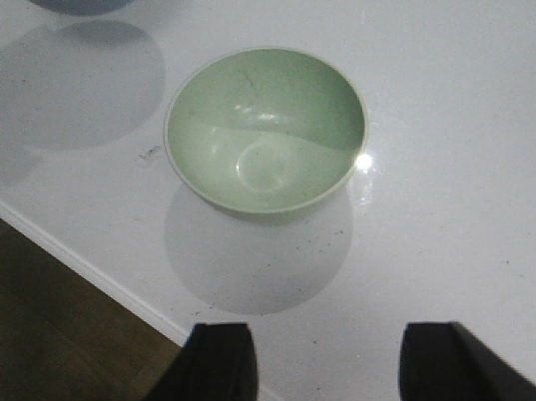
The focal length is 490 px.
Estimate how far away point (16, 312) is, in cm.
107.8
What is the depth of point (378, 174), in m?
0.38
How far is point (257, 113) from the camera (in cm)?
37.6
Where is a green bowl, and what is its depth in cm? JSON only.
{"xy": [265, 127], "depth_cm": 38.0}
